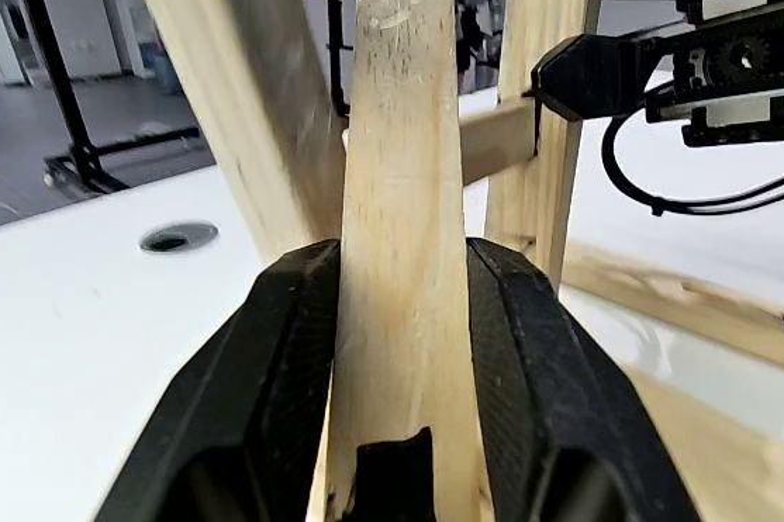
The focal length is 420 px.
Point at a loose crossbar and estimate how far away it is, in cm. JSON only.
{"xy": [406, 169], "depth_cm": 9.9}
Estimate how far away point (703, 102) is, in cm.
17.4
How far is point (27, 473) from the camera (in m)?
0.180
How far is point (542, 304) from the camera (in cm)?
6.8
